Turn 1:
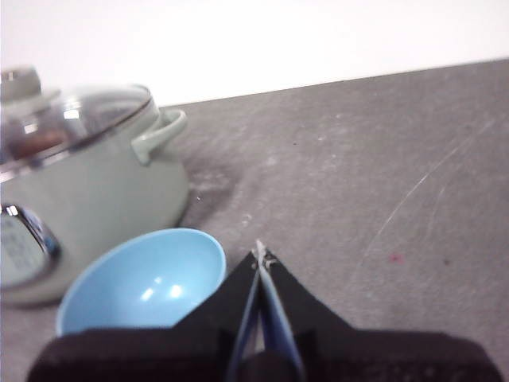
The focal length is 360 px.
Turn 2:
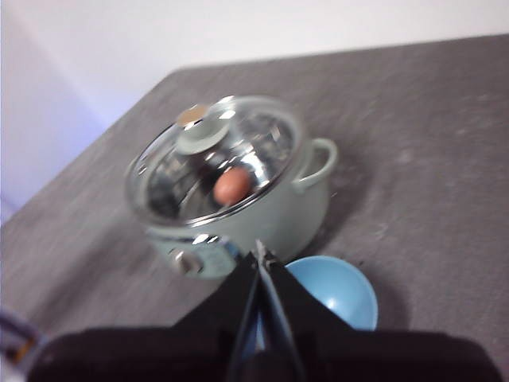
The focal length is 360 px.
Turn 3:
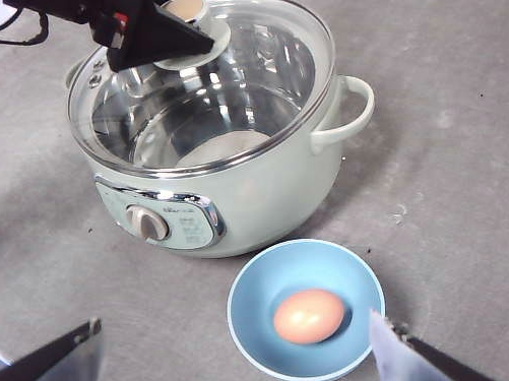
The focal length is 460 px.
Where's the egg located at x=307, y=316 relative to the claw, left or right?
right
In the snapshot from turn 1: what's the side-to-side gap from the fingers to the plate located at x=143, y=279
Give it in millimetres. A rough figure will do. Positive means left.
99
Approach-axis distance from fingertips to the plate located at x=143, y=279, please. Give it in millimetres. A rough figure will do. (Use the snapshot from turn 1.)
141
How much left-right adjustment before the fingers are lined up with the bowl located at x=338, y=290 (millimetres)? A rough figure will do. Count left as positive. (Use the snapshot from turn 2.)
-84
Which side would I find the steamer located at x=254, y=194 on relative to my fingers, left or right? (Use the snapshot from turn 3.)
right
